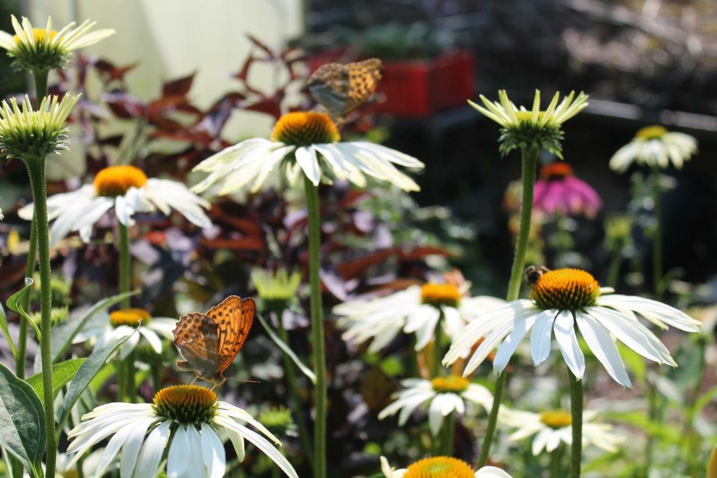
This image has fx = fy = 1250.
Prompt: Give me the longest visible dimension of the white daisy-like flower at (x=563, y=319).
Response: Approx. 10.9 centimetres

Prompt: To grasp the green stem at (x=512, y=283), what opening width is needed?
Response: Approx. 0.5 centimetres

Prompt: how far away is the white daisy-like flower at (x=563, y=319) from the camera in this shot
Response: Approx. 56.0 centimetres

